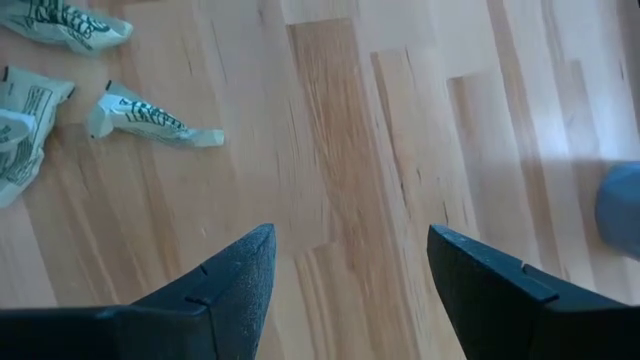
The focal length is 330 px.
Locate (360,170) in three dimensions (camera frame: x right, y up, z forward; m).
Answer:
(0.021, 0.006, 0.182)

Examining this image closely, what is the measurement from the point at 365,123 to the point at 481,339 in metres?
0.128

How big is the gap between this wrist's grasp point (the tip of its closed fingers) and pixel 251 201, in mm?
73

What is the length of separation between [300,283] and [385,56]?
0.136 metres

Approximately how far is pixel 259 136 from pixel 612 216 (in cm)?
24.3

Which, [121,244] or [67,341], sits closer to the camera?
[67,341]

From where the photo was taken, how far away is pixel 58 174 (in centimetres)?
14.2

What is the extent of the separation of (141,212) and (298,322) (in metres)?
0.096

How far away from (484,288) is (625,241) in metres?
0.218

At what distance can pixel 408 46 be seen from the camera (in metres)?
0.191

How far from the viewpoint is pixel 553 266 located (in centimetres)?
22.2

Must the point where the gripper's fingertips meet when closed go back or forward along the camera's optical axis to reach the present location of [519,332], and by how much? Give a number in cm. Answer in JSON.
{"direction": "back", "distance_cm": 4.5}

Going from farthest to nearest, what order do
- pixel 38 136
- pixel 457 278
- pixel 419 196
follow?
pixel 419 196 > pixel 38 136 > pixel 457 278

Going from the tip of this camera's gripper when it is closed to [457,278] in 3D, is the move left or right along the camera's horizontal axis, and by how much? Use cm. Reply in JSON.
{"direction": "right", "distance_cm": 2.5}

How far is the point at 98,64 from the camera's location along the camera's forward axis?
146 mm

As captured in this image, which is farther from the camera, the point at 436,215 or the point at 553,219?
the point at 553,219

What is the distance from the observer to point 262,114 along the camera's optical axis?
16.7 centimetres

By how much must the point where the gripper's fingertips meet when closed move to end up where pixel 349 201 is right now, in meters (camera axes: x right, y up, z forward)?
(0.004, 0.007, 0.071)

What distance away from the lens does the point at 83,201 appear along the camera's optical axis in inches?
5.68

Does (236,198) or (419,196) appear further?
(419,196)

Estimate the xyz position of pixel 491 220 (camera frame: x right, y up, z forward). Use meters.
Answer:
(0.108, -0.025, 0.207)

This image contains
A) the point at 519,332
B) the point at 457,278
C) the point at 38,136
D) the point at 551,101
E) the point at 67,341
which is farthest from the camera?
the point at 551,101

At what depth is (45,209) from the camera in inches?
5.52

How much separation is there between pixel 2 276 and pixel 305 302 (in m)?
0.134

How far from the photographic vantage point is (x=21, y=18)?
0.128 m

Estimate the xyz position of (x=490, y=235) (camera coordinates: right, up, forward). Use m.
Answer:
(0.108, -0.035, 0.207)

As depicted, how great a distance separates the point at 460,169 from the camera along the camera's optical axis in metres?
0.201
